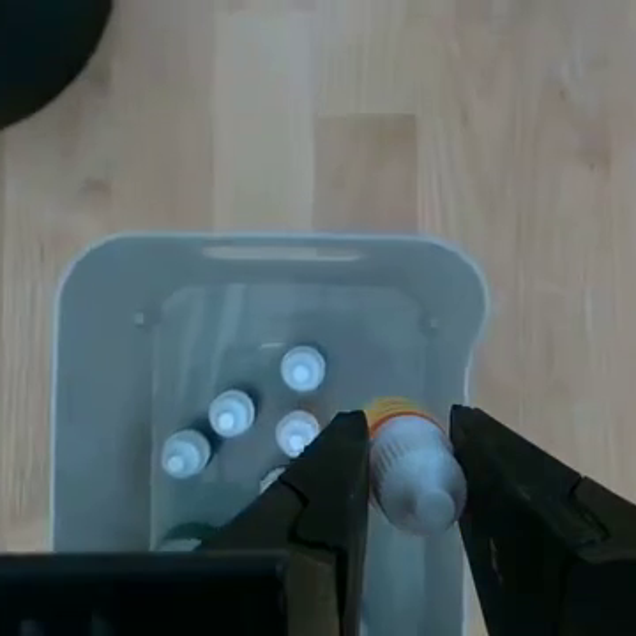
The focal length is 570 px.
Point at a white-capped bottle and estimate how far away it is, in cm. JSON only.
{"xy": [188, 451], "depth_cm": 20.9}
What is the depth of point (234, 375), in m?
0.25
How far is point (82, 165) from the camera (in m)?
0.25
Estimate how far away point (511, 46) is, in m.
0.27
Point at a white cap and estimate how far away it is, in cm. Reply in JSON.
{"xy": [301, 364], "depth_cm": 23.0}
